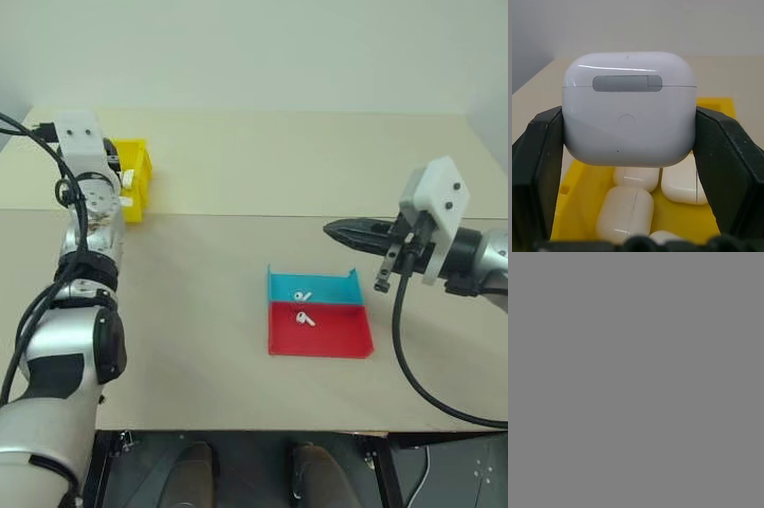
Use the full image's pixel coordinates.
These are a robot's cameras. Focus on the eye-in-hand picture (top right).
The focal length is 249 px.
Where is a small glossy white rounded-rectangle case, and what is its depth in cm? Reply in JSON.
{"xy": [629, 107], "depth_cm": 8.6}
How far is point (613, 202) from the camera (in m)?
0.20
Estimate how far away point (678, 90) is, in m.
0.09
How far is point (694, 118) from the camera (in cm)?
8.8
